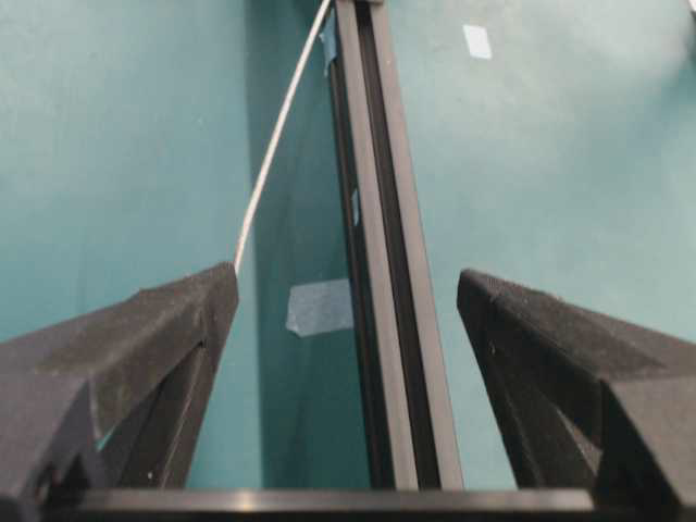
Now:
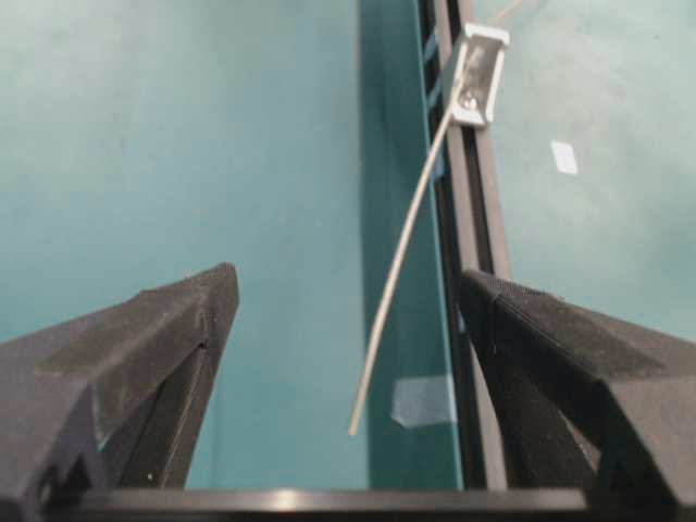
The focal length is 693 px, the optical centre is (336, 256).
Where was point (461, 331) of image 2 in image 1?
[356, 225]
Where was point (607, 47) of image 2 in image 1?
out of view
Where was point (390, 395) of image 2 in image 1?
[284, 303]
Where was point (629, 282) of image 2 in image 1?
[547, 172]
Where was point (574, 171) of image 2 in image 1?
[488, 56]
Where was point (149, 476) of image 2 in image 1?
on the gripper
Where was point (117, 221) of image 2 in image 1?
out of view
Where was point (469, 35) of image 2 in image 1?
out of view
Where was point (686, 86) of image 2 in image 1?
out of view
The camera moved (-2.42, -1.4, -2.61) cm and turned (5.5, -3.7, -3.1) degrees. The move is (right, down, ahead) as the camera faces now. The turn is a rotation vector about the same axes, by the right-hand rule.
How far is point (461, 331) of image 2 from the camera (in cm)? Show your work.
Same point in image 1: (356, 225)
Lens distortion: small
With the camera's turn undone = (356, 225) rotated by (-5.5, 3.7, 3.1) degrees = (401, 294)
Disparity in x = 401 − 461 = -60 px
Pixels from centre = 401 − 336 = 65 px
Depth = (focal length × move right − pixels from centre × move ahead) / disparity = (693 × (-2.42) − 65 × (-2.61)) / (-60) = (-1677.06 − (-169.65)) / (-60) = -1507.41 / (-60) = 25.1 cm
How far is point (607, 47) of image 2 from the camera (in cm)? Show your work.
Same point in image 1: out of view, so can't triangulate
Estimated depth ≈ 39.6 cm
